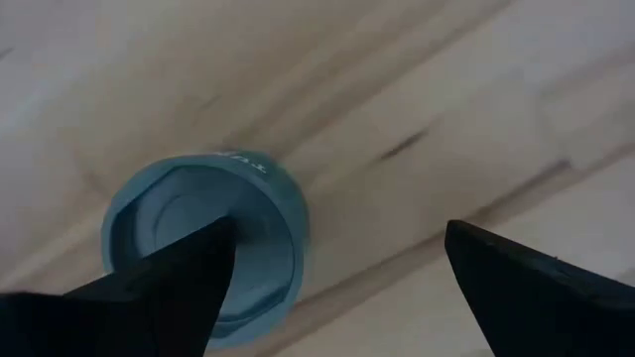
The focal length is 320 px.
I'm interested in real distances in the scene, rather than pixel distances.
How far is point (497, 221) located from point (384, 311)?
5.8cm

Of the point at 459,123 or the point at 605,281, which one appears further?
the point at 459,123

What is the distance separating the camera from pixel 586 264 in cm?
12.6

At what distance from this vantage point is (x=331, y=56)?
0.377ft

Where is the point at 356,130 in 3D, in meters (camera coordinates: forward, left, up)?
(0.120, -0.014, 0.019)

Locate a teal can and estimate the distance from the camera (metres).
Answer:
[260, 253], 0.111 metres

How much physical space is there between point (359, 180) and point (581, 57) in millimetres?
89

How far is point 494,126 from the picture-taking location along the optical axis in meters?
0.117

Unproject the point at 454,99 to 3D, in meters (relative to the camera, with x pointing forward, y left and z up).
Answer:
(0.116, -0.049, 0.030)

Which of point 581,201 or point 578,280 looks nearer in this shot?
point 578,280

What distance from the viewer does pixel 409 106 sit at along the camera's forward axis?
11.7 cm

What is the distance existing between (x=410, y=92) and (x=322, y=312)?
9.4cm

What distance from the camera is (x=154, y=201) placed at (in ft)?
0.350

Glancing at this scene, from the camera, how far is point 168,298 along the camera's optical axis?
6.5 centimetres

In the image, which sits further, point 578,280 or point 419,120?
point 419,120

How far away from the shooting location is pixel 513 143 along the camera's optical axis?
0.388 ft

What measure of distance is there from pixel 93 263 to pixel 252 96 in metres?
0.098

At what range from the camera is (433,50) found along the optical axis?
113mm
